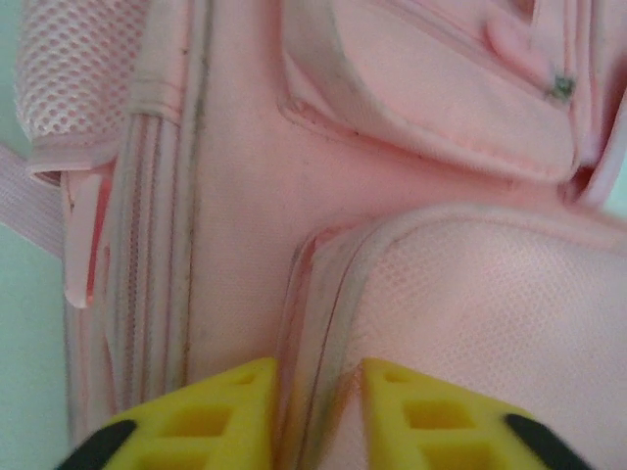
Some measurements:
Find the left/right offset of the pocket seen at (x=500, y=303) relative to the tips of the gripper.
1.9 in to the right
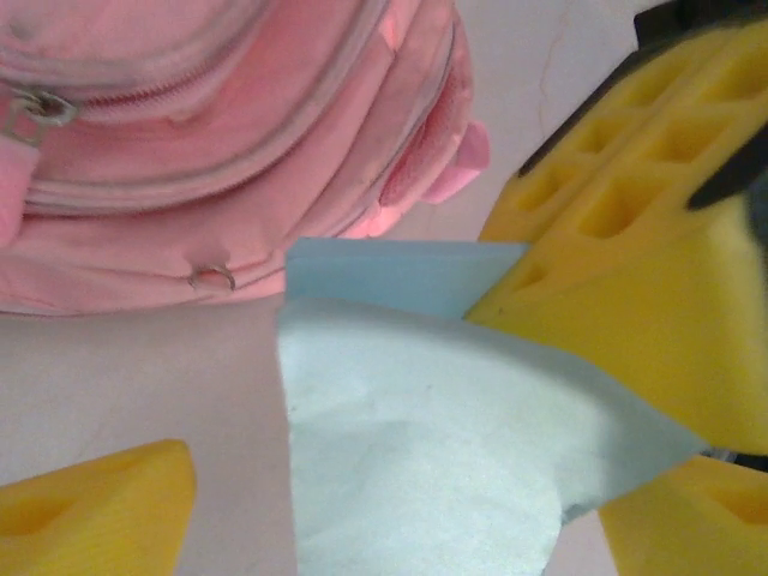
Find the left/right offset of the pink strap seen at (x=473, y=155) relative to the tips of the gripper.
2.0 in to the right
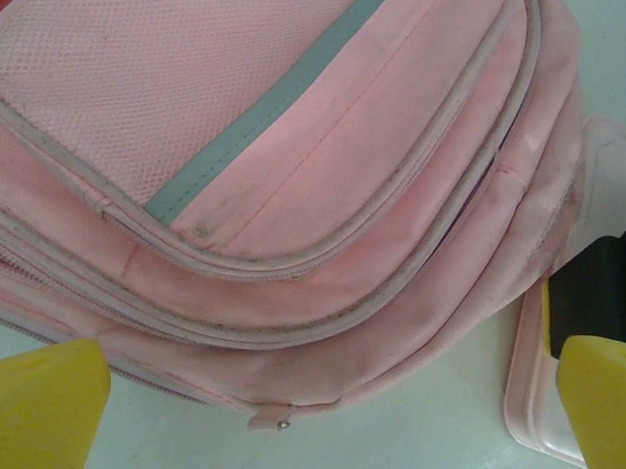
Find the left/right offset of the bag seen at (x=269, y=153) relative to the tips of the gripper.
0.8 in to the left
